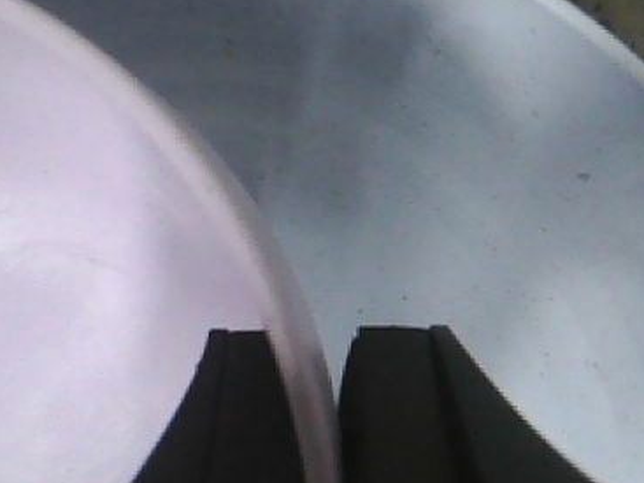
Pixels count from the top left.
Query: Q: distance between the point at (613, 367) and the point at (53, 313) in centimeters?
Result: 10.1
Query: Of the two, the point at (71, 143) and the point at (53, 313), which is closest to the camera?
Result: point at (71, 143)
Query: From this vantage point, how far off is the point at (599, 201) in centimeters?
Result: 14.3
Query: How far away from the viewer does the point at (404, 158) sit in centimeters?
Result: 15.8
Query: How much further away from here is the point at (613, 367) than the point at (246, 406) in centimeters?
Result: 4.6
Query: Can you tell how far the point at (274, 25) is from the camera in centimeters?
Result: 16.7
